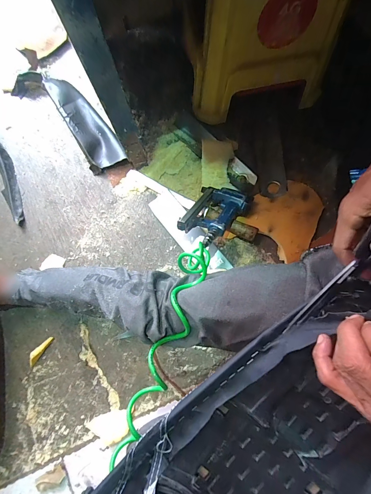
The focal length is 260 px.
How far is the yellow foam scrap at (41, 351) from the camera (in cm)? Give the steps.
Endpoints: (52, 336), (29, 365)
Real span ≈ 9.3 cm
Apparent span = sqrt((52 - 29)^2 + (365 - 336)^2) = 37 px
Depth = focal length * real span / apparent span = 260 * 9.3 / 37 = 65.4 cm
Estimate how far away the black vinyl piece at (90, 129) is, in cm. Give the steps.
Endpoints: (45, 76), (100, 171)
Real span ≈ 33.2 cm
Apparent span = sqrt((100 - 45)^2 + (171 - 76)^2) = 110 px
Depth = focal length * real span / apparent span = 260 * 33.2 / 110 = 78.5 cm
